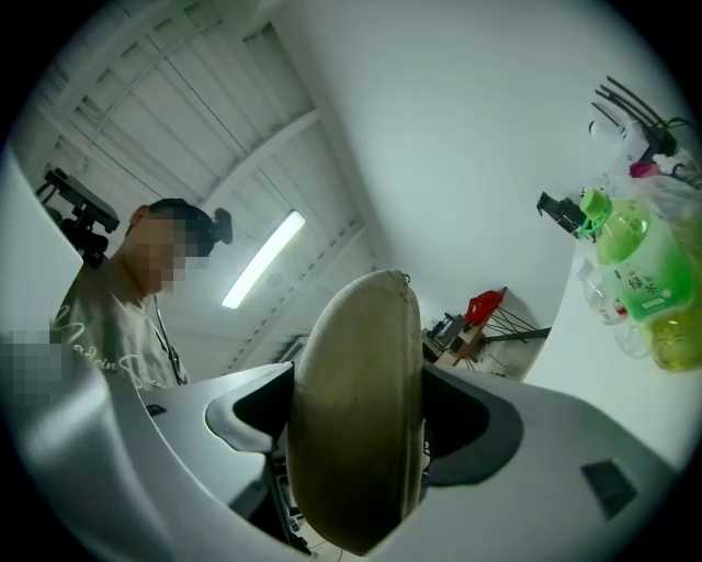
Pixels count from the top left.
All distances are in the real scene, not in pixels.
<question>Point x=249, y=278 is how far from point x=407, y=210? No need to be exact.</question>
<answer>1.7 m</answer>
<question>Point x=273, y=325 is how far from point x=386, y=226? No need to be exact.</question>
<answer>2.3 m</answer>
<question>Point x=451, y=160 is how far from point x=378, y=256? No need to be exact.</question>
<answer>2.8 m</answer>
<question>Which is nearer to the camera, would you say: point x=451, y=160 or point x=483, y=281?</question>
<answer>Point x=451, y=160</answer>
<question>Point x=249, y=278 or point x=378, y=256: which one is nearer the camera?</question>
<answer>Point x=249, y=278</answer>
